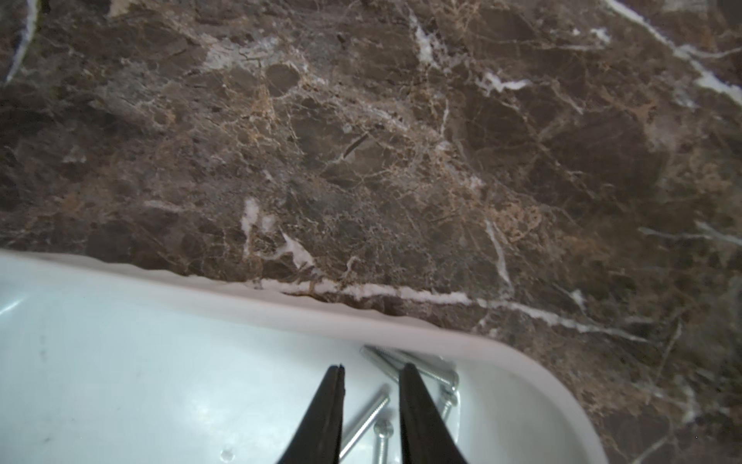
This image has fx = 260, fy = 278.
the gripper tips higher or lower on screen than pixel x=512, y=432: higher
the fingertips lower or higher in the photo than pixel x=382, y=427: higher
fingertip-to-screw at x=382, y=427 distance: 0.050 meters
